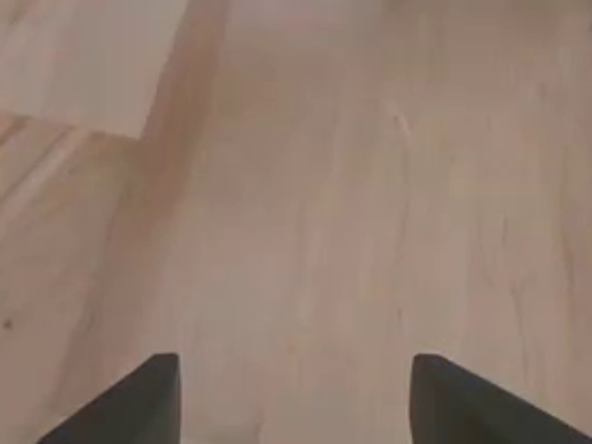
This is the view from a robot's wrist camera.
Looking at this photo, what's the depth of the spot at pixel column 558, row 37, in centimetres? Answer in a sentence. The camera sees the spot at pixel column 558, row 37 at a depth of 24.8 cm.
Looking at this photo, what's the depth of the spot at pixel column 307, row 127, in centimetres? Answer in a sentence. The camera sees the spot at pixel column 307, row 127 at a depth of 20.5 cm.
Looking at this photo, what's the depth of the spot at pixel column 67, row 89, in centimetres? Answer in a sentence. The camera sees the spot at pixel column 67, row 89 at a depth of 19.8 cm.
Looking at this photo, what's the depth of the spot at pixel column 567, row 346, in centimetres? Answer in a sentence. The camera sees the spot at pixel column 567, row 346 at a depth of 18.0 cm.
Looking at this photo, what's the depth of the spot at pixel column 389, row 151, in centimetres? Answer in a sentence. The camera sees the spot at pixel column 389, row 151 at a depth of 20.6 cm.
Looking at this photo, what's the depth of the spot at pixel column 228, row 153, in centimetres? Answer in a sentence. The camera sees the spot at pixel column 228, row 153 at a depth of 19.5 cm.
